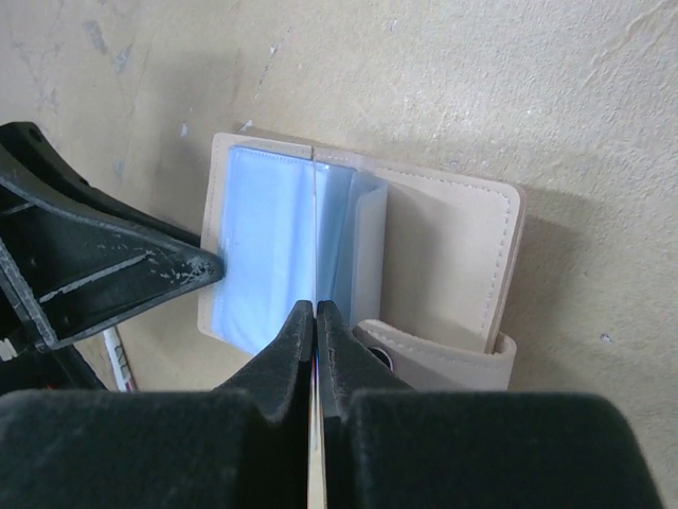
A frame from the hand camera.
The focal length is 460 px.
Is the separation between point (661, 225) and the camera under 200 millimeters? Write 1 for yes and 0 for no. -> 1
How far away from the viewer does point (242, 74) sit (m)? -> about 0.22 meters
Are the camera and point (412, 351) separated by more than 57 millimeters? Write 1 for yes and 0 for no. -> 1
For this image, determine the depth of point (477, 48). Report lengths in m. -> about 0.15 meters
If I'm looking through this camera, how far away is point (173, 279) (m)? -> about 0.21 meters
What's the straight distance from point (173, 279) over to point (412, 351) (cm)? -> about 13 centimeters
